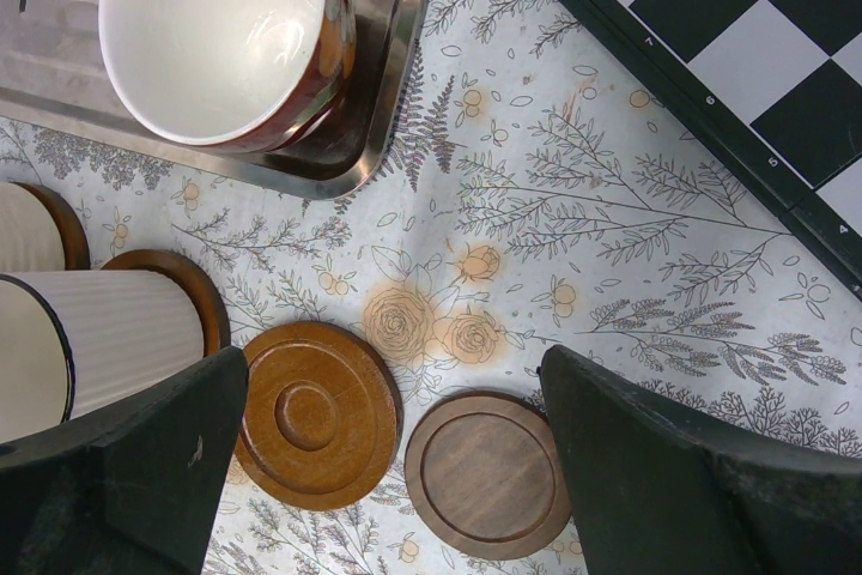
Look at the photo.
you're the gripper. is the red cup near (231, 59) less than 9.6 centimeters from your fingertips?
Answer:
nope
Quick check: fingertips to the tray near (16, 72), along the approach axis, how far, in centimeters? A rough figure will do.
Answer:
approximately 26 centimeters
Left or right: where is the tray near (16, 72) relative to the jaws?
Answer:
left
